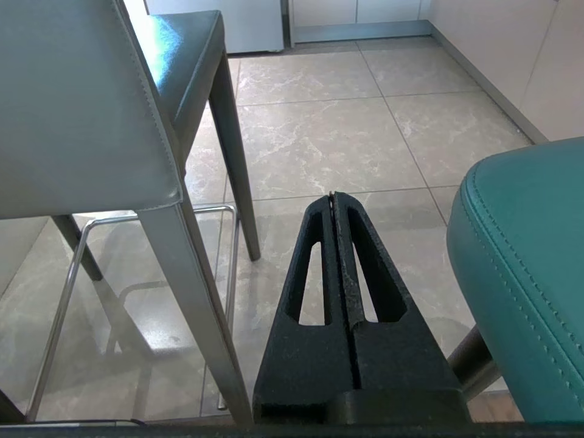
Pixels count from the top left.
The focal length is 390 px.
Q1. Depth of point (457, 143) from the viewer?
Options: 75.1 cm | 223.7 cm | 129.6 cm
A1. 129.6 cm

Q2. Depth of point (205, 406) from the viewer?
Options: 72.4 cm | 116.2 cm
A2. 72.4 cm

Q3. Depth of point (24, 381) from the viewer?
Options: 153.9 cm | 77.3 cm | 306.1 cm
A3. 77.3 cm

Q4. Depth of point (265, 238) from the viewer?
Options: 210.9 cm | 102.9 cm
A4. 102.9 cm

